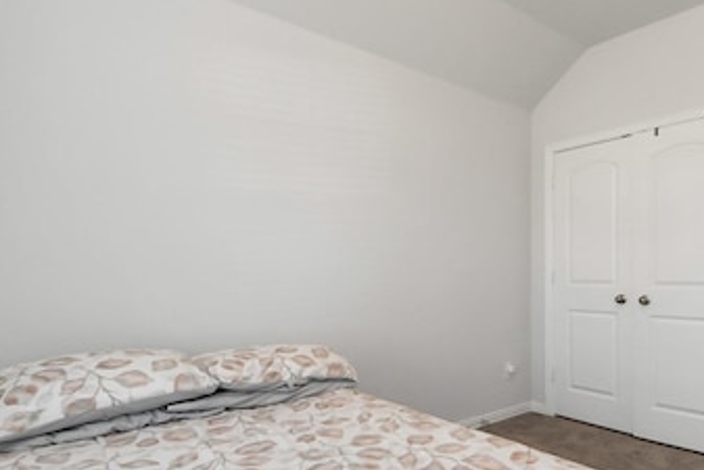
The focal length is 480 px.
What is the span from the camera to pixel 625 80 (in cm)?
310

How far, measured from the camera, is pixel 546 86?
352cm

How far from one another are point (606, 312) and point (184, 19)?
3.01 meters

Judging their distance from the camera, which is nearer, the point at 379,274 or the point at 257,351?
the point at 257,351

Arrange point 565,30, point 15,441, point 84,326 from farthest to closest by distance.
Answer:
point 565,30, point 84,326, point 15,441

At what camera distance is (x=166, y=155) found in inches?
92.3

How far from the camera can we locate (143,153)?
2300mm

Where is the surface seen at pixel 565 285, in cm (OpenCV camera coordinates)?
(162, 38, 336)

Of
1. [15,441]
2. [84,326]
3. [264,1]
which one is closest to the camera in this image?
[15,441]

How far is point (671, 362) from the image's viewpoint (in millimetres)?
2686

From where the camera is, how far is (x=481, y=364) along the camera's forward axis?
3277 mm

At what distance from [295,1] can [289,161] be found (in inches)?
31.8

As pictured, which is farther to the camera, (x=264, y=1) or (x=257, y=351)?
(x=264, y=1)

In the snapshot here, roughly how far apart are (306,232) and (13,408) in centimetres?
142

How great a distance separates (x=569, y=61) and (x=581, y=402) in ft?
8.13

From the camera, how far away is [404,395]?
2.90m

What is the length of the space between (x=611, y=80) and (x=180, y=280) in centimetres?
300

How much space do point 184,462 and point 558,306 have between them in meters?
2.87

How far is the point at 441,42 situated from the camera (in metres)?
3.04

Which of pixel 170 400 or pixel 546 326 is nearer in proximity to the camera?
pixel 170 400

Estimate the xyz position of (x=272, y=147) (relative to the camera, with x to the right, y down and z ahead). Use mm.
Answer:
(-367, -435, 2595)

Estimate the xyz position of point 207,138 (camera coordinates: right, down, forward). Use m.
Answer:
(-0.64, -0.44, 2.44)

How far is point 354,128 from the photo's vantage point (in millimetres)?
2873
